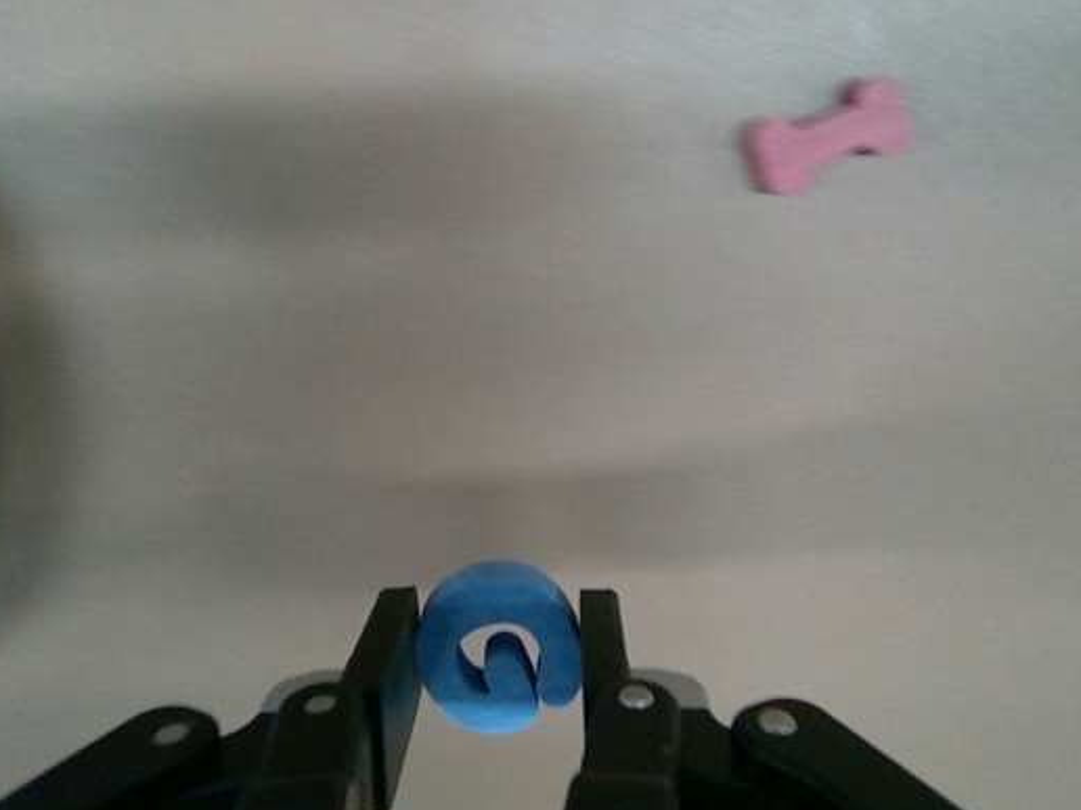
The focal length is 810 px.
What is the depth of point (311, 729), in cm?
11.0
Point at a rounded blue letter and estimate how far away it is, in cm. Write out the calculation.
Position in the image: (491, 645)
Edge pixels: (454, 572), (538, 712)
Apparent span = √((538 − 454)² + (712 − 572)²) = 163 px
True span ≈ 3.0 cm
Depth = focal length × true span ÷ apparent span = 810 × 3.0 ÷ 163 = 14.9 cm
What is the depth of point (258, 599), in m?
0.21
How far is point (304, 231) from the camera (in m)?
0.18
